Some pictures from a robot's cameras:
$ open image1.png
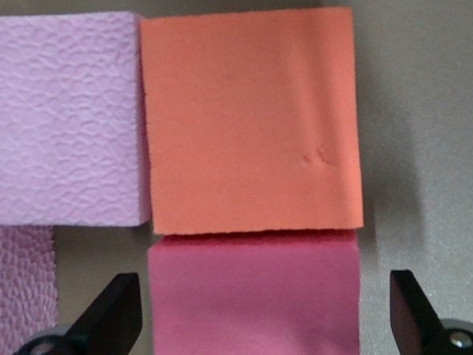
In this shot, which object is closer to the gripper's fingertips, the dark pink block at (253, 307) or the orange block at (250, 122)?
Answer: dark pink block
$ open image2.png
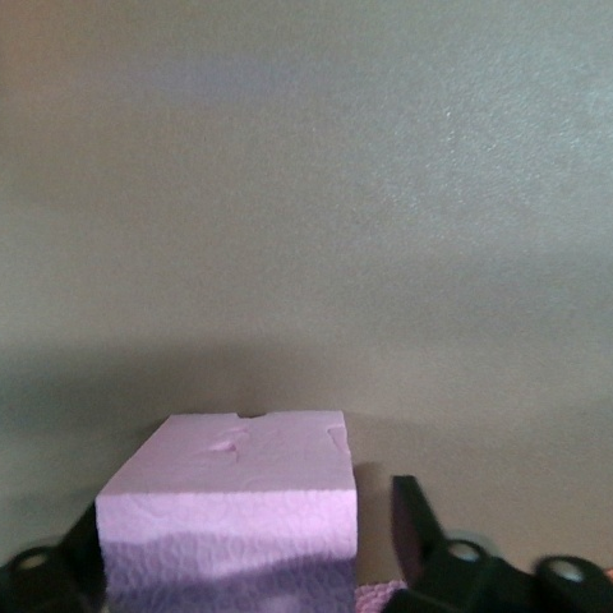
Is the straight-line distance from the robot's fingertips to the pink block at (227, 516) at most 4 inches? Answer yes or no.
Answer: Yes.
